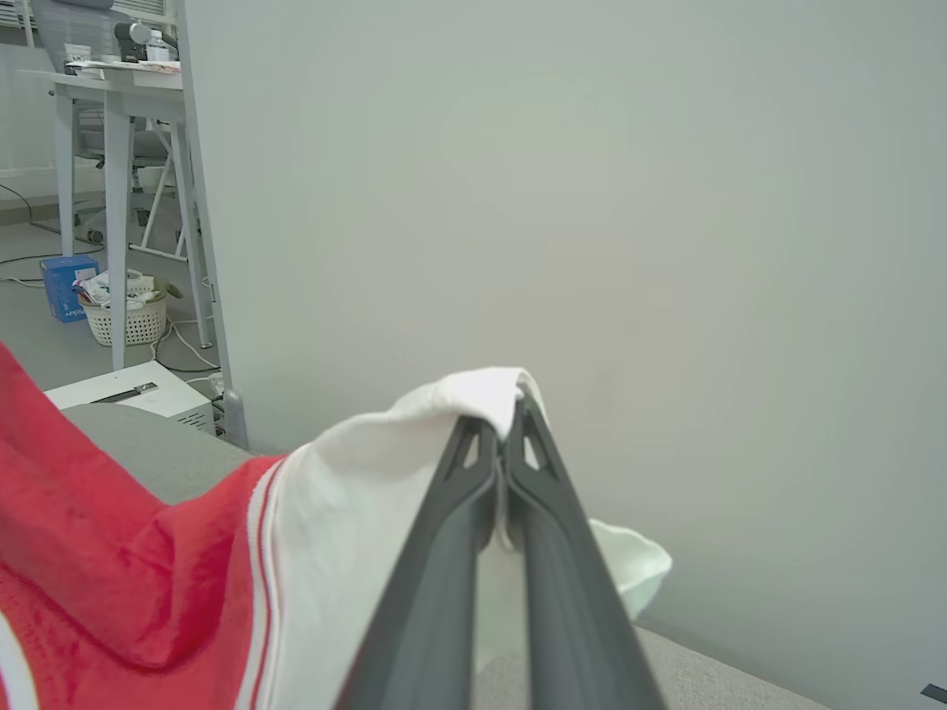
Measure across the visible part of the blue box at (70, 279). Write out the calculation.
Actual size ~ 22.6 cm
Edges: (68, 257), (76, 321)
Size in the image = sqrt((76 - 68)**2 + (321 - 257)**2) = 64 px
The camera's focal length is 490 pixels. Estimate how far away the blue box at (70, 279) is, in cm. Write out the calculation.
Depth = focal length * actual size / size in the image = 490 * 22.6 / 64 = 173.0 cm
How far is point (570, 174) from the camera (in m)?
0.52
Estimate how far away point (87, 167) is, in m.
2.55
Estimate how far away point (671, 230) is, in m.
0.49
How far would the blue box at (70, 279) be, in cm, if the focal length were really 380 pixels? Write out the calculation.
Depth = focal length * actual size / size in the image = 380 * 22.6 / 64 = 134.2 cm
